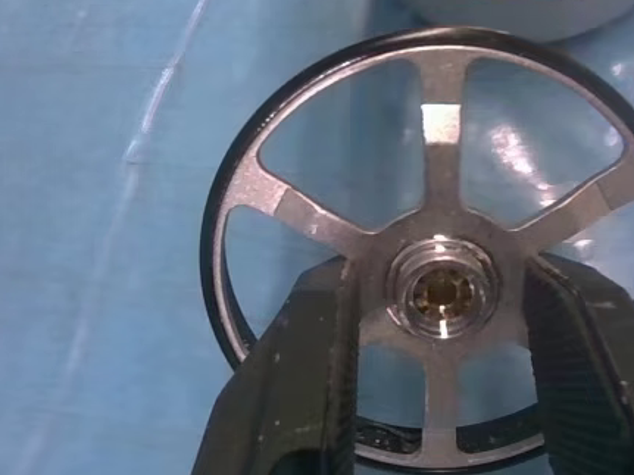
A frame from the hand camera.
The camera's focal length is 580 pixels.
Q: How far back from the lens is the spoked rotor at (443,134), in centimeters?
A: Approx. 8.9 centimeters
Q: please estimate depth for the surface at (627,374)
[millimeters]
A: Approx. 61 millimeters
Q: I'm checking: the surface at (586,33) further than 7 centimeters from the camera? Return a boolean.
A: True
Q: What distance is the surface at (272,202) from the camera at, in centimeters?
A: Approx. 9.6 centimeters
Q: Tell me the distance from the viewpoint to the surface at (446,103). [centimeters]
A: Approx. 8.8 centimeters
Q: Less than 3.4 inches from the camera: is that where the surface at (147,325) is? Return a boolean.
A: False
